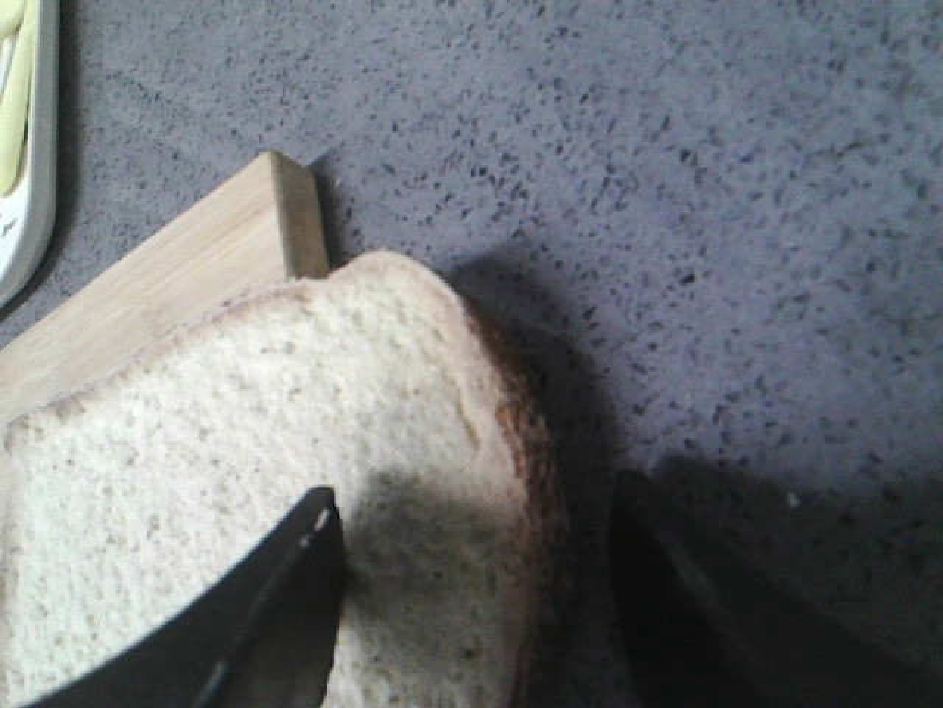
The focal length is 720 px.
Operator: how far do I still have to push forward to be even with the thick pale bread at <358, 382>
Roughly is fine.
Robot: approx. 1 in
